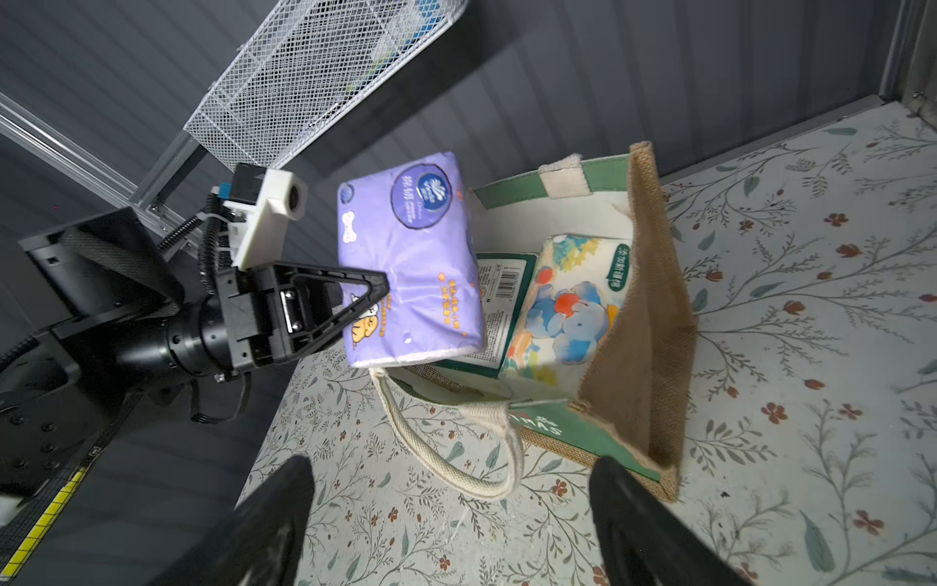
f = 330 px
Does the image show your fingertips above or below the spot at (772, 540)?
In the image, the fingertips are above the spot at (772, 540).
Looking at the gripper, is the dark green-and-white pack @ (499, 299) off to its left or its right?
My answer: right.
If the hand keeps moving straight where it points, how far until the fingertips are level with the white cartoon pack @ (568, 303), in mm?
Close to 175 millimetres.
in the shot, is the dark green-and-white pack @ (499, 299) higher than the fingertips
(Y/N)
Y.
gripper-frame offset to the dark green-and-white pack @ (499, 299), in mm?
Go 45 millimetres to the right, 78 millimetres down and 245 millimetres forward.
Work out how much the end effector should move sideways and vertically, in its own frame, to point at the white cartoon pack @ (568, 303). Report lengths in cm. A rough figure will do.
Aligning the claw with the white cartoon pack @ (568, 303) in the gripper's frame takes 9 centimetres to the right and 4 centimetres down.
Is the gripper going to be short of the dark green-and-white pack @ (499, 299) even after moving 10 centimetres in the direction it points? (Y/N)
Y
